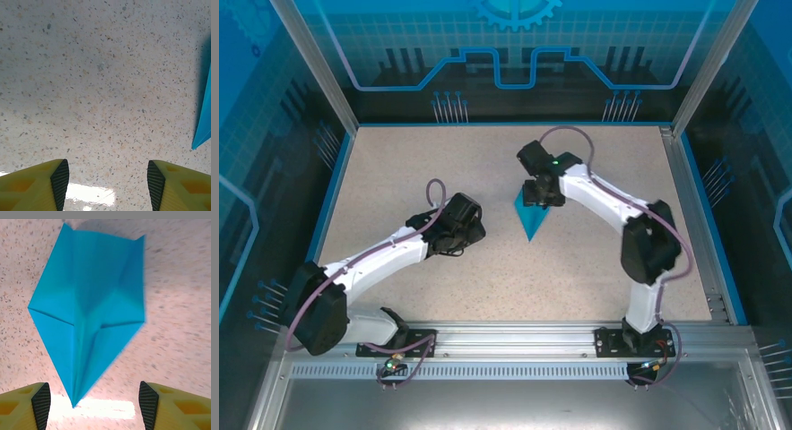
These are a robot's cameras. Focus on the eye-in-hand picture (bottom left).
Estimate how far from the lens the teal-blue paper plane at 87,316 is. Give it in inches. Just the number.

7.3

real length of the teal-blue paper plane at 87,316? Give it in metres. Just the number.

0.166

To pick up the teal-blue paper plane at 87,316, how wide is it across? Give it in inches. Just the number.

4.4

